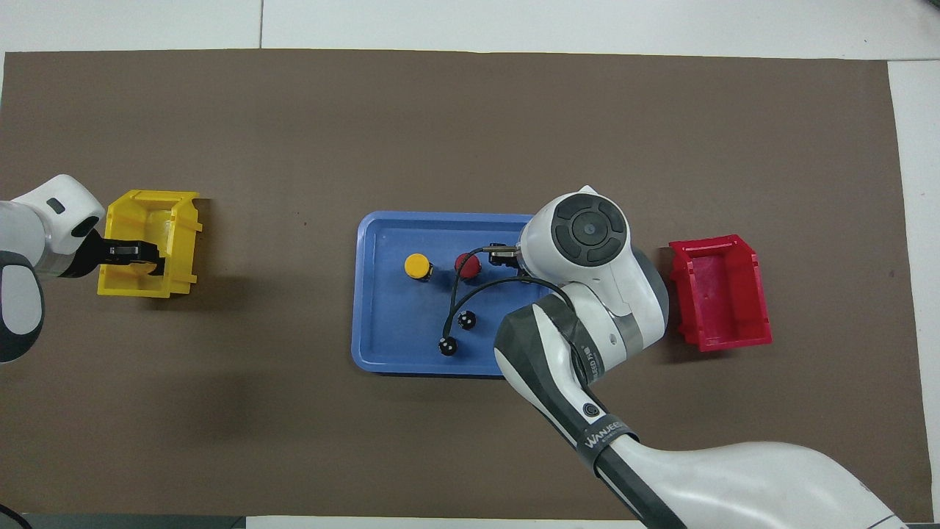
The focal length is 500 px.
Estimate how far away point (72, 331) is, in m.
0.85
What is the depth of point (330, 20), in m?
0.91
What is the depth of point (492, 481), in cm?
81.6
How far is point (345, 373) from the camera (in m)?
0.84
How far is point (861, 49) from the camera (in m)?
0.91
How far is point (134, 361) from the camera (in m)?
0.84
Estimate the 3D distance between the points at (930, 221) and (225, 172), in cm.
122.6
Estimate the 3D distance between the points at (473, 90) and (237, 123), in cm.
41.9
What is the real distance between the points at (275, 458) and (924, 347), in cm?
109.1
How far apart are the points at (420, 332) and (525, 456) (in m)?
0.26
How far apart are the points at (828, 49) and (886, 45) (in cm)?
11.0
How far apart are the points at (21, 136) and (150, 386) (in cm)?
50.2
